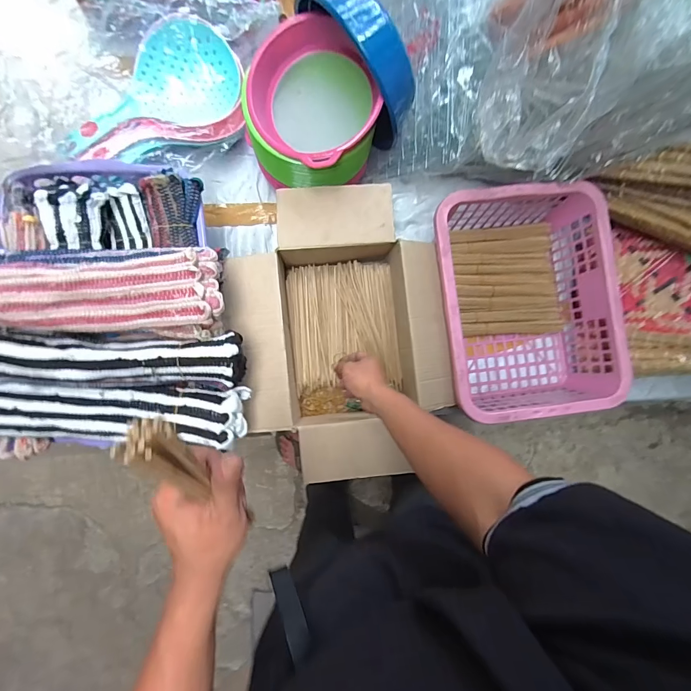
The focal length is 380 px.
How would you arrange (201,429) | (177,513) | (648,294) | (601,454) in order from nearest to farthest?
1. (177,513)
2. (201,429)
3. (648,294)
4. (601,454)

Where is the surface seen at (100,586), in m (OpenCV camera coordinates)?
(-0.760, 0.746, 1.167)

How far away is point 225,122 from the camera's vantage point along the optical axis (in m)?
0.65

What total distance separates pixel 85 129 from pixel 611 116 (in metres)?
0.84

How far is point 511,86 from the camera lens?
1.676ft

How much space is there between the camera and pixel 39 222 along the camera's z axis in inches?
22.81

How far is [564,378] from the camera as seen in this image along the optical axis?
781mm

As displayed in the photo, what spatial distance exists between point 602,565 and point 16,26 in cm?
175.3

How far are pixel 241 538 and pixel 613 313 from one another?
0.70 m

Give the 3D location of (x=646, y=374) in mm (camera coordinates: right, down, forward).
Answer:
(563, 54, 705)

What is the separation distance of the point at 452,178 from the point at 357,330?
368 mm

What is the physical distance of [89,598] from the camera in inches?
45.49

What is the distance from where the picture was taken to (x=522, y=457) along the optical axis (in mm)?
1225

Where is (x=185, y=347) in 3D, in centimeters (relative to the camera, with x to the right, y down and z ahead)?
(-22.4, 0.3, 52.9)

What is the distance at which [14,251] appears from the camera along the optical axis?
0.56 metres

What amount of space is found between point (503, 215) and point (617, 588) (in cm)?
68.0

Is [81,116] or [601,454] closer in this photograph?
[81,116]

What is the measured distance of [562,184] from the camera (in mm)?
656

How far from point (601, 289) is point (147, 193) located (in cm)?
79.4

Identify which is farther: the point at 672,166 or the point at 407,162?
the point at 407,162

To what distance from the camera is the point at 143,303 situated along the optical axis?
0.50 metres

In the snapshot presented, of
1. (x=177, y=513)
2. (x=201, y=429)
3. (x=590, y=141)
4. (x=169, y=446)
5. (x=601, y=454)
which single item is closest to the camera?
(x=169, y=446)

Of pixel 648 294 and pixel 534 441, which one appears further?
pixel 534 441
